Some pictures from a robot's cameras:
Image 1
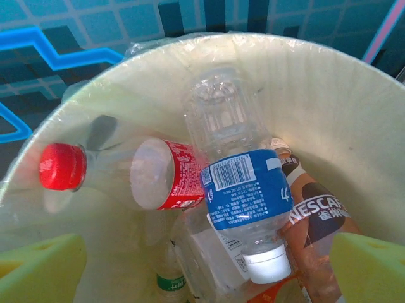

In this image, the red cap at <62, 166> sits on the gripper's left.
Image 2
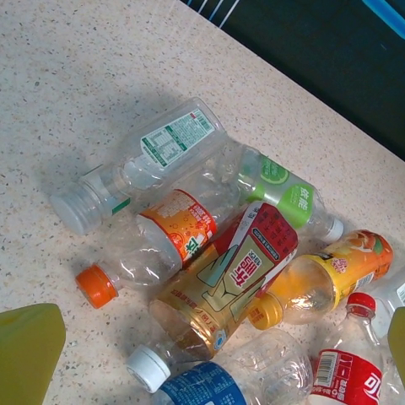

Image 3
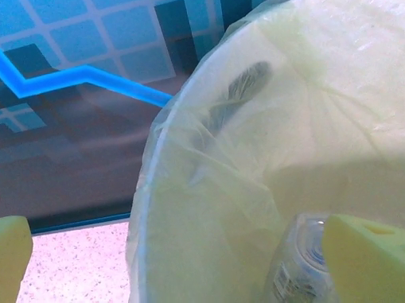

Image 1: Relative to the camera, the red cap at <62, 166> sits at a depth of 15 centimetres.
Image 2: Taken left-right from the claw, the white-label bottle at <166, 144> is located 5 centimetres left.
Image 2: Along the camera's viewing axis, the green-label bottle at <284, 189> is 34 centimetres out.
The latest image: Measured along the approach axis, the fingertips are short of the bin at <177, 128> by 6 centimetres.
